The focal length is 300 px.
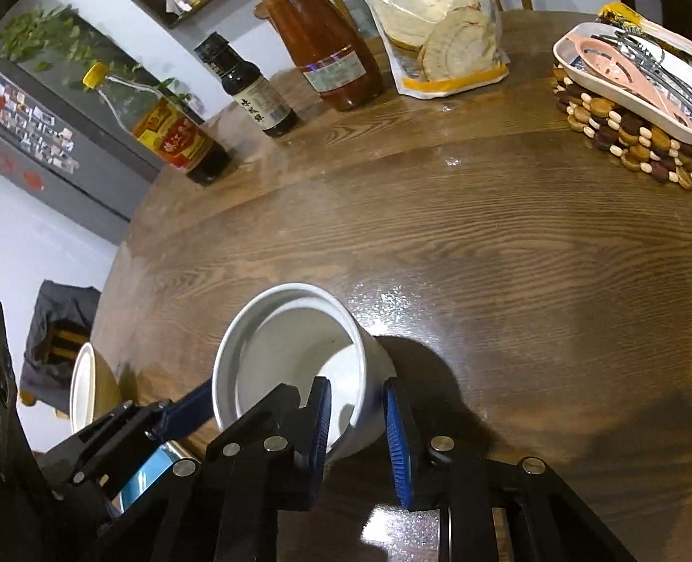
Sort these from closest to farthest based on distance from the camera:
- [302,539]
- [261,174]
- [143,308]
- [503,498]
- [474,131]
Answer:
[503,498], [302,539], [474,131], [261,174], [143,308]

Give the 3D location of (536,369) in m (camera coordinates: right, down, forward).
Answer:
(0.094, 0.042, 0.123)

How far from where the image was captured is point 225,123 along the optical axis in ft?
1.513

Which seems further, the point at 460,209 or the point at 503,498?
the point at 460,209

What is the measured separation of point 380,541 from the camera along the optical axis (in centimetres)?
11.8

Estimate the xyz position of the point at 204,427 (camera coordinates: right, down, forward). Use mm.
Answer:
(-116, 116, 205)

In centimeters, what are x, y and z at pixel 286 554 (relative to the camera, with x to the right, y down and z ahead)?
(-4.0, 17.4, 13.3)

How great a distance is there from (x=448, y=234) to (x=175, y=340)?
0.264 m

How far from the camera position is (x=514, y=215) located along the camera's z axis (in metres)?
0.161

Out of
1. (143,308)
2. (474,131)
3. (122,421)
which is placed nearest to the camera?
(122,421)

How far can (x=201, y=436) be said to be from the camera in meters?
0.202

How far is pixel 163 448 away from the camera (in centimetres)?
18.3

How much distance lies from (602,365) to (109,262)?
2177 millimetres

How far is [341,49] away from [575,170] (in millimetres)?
216

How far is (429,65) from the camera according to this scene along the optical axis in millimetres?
199

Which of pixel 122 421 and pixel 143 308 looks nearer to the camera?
pixel 122 421

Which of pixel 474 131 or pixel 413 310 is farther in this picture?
pixel 474 131

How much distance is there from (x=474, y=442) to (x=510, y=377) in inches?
1.45

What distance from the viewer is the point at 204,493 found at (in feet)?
0.185

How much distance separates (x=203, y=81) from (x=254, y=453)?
144.2 centimetres

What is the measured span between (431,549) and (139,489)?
285 millimetres

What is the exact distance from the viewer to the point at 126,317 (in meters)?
0.357

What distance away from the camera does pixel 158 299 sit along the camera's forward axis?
0.318 meters
